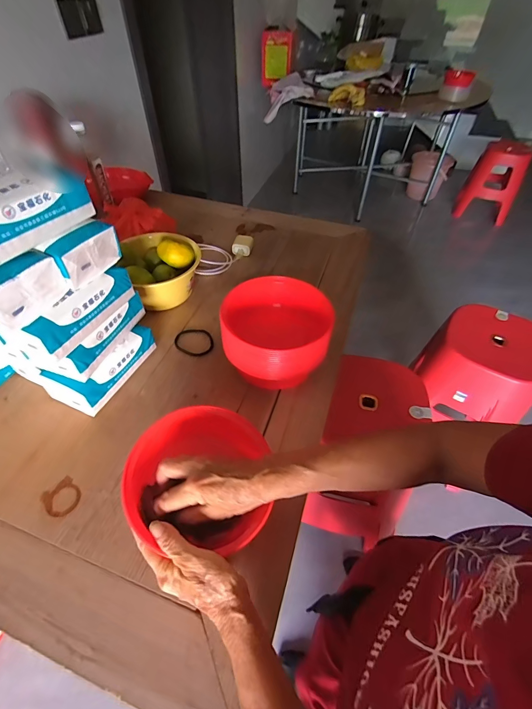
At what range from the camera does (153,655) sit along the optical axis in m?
0.330

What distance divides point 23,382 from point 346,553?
42.23 inches

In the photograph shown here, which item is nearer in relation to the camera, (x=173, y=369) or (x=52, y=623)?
(x=52, y=623)

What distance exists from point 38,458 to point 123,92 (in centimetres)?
139.1

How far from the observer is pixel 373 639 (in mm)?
304

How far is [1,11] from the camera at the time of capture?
0.981 m

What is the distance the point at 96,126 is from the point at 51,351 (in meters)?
1.349

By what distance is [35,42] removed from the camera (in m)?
1.064

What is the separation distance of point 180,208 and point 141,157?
2.285 ft

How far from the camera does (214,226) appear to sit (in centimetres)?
89.8

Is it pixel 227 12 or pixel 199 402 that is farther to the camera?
pixel 227 12

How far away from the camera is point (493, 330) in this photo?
100.8 cm

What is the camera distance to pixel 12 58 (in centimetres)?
106.7

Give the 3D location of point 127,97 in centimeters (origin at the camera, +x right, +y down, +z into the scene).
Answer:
(-53.1, -98.4, 124.9)

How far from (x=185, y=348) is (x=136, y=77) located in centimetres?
123.4

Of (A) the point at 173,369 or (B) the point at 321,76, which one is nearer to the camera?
(A) the point at 173,369

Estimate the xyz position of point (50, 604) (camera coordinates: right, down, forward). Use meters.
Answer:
(-0.231, 0.267, 0.355)

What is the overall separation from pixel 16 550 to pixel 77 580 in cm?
8.6

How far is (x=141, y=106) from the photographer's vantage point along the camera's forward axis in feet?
4.215

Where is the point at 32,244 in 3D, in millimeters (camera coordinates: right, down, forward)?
(-273, -129, 381)

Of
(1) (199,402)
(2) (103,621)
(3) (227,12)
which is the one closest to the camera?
(2) (103,621)

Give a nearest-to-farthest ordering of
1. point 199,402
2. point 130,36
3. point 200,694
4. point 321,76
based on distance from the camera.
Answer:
point 200,694 < point 199,402 < point 130,36 < point 321,76

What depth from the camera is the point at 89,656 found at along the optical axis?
32.7 centimetres
